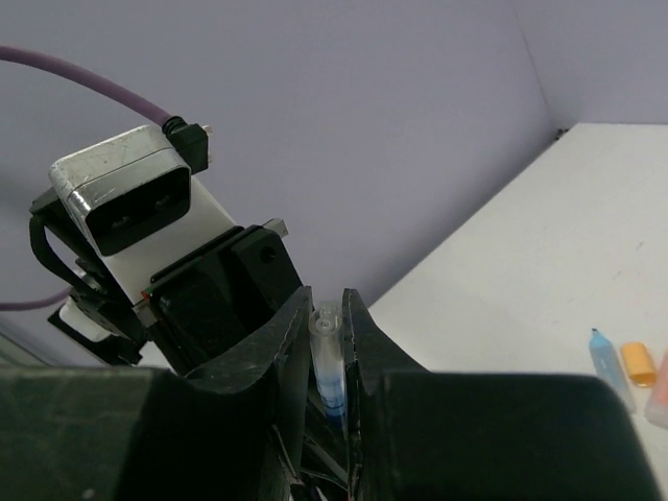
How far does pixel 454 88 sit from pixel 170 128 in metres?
0.71

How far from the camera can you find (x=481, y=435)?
3.1 cm

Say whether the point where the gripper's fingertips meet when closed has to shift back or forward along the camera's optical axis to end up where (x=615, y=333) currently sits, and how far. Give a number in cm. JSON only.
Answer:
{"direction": "forward", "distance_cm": 30.9}

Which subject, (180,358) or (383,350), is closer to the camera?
(383,350)

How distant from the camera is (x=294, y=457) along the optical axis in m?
0.10

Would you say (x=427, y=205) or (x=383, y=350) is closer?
(x=383, y=350)

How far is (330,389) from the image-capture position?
0.15 metres

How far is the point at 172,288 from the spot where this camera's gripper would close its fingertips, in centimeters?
6.2

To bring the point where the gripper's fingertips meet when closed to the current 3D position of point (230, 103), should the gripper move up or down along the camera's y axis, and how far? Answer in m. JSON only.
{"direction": "up", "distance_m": 0.232}

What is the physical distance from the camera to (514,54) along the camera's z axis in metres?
0.80

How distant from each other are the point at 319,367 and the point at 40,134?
56.6 cm

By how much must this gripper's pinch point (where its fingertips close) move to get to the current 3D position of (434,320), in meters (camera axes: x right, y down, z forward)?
(0.146, 0.093, 0.478)

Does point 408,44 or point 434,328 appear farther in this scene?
point 408,44

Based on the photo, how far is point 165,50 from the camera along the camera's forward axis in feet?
1.81

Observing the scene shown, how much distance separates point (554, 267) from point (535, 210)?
142 millimetres

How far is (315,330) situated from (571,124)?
3.026 feet

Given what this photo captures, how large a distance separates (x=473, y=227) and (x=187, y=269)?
64.9cm

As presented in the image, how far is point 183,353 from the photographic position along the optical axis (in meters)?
0.17

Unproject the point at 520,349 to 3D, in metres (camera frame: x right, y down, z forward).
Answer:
(0.223, 0.128, 0.512)

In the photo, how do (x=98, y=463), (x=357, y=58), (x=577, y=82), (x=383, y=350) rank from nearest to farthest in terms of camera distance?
(x=98, y=463), (x=383, y=350), (x=357, y=58), (x=577, y=82)

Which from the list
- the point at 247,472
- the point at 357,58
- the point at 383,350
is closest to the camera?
the point at 247,472

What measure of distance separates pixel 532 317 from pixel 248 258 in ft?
1.54

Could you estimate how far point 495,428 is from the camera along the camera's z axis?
0.03 m

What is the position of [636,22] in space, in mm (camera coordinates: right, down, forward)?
(452, -347, 626)

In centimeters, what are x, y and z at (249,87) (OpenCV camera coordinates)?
(-14.0, -24.0, 61.2)

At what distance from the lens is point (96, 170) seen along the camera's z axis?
0.14 meters

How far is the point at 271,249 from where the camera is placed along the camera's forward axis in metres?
0.18
